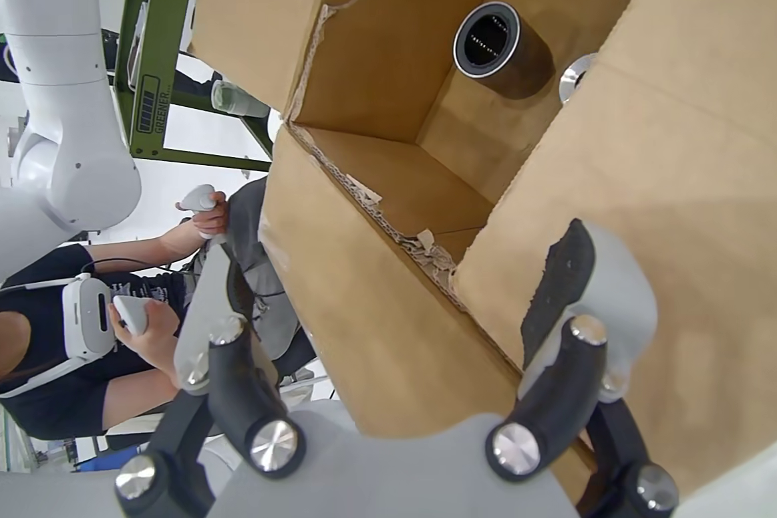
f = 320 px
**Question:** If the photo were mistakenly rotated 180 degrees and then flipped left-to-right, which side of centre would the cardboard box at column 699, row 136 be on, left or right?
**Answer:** Right

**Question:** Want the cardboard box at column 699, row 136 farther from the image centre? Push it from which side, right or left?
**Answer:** Left

